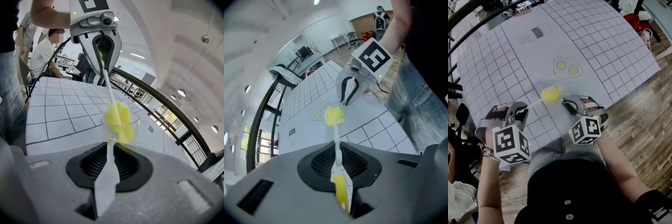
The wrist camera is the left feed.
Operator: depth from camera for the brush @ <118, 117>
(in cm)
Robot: 12.6 centimeters
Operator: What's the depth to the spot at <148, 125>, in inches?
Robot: 17.3 inches
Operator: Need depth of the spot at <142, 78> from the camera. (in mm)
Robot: 4251 millimeters
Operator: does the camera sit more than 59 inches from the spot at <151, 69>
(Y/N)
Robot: Y
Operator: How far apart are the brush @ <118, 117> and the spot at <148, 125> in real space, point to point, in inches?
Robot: 16.1 inches
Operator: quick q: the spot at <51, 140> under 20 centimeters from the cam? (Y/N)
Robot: Y
